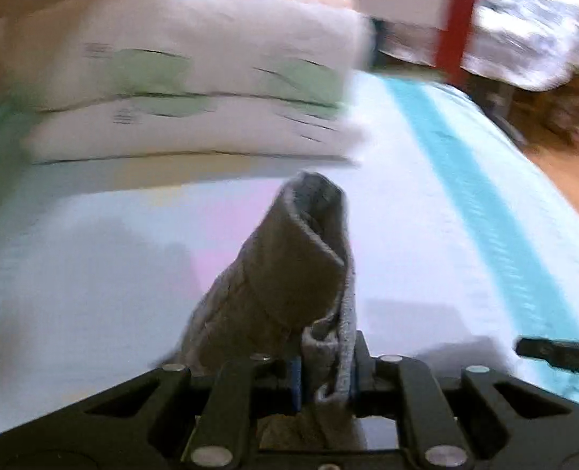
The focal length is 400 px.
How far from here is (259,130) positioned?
2.165 feet

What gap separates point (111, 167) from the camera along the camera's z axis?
2.240 ft

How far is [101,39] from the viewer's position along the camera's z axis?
0.520m

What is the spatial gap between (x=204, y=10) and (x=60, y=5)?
0.270 metres

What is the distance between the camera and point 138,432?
64mm

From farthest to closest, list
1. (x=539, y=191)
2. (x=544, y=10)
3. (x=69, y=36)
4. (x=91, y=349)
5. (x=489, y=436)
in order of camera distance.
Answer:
(x=544, y=10)
(x=539, y=191)
(x=69, y=36)
(x=91, y=349)
(x=489, y=436)

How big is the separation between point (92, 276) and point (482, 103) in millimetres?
1857

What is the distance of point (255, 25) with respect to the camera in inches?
22.43

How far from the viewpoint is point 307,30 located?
58.6 centimetres

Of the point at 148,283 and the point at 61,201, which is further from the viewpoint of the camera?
the point at 61,201

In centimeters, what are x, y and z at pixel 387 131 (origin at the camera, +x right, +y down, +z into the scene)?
(21.6, -23.3, 84.5)

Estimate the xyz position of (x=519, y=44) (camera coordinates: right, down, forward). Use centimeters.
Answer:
(96.8, -84.1, 135.1)

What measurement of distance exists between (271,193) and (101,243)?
282 millimetres

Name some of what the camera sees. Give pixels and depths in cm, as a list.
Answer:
- bed [434, 230]: 59.9 cm

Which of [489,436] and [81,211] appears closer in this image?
[489,436]

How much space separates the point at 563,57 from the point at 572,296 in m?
1.451

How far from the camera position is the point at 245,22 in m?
0.565

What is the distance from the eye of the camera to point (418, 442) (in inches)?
2.34
